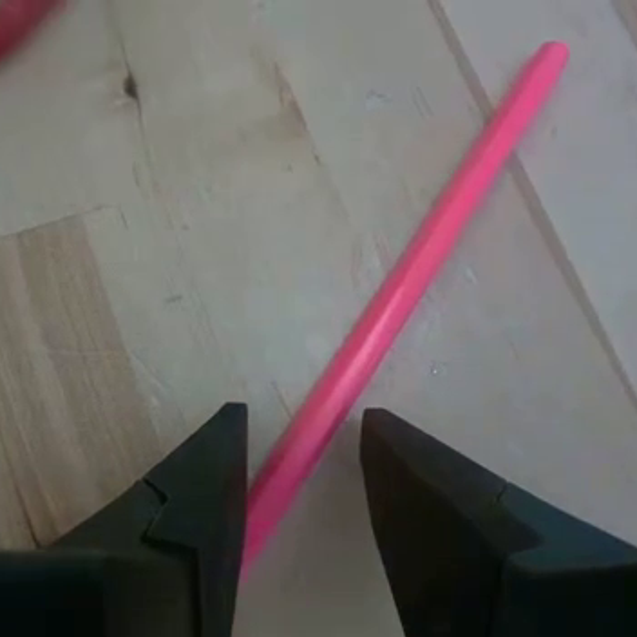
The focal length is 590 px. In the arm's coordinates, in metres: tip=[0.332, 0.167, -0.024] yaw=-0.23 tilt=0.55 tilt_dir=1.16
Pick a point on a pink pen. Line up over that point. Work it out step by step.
Pink pen: at (294, 475)
Going straight down, the gripper lands at: (306, 430)
Offset right in the image ≈ -0.004 m
Offset up in the image ≈ -0.007 m
Image right, in the arm's axes = (cos(yaw), sin(yaw)) = (cos(-0.23), sin(-0.23)) = (0.974, -0.228)
Image up, in the arm's axes = (-sin(yaw), cos(yaw)) = (0.228, 0.974)
Move = offset right * image right + offset up * image up = -0.004 * (0.974, -0.228) + (-0.007) * (0.228, 0.974) = (-0.005, -0.006) m
Goal = tip + move = (0.332, 0.167) + (-0.005, -0.006) = (0.327, 0.161) m
Distance to move = sqrt((-0.005)^2 + (-0.006)^2) = 0.008 m
Lined up before moving (within 0.02 m)? 0.008 < 0.02, so yes
